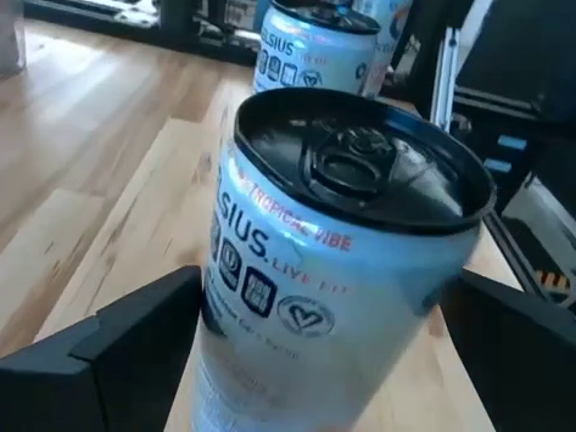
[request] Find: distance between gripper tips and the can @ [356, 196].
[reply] about 4.4 cm
